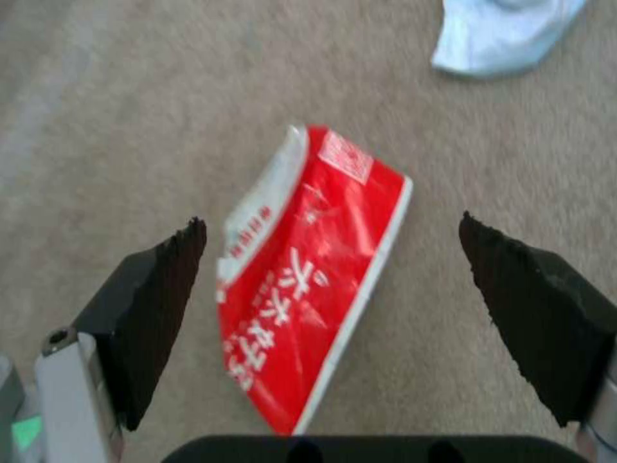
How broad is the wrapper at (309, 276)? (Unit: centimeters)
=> The wrapper at (309, 276): about 9.4 centimeters.
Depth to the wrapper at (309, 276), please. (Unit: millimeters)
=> Its depth is about 210 millimeters.
